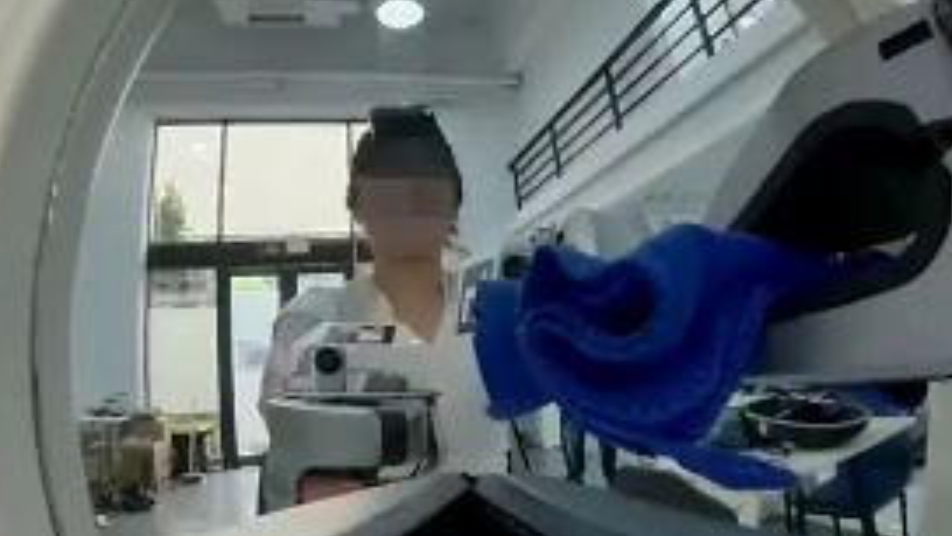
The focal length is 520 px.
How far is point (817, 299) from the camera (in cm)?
12.1
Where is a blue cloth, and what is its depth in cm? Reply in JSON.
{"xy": [642, 345], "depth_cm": 12.0}
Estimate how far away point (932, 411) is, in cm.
24.6
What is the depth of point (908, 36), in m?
0.106
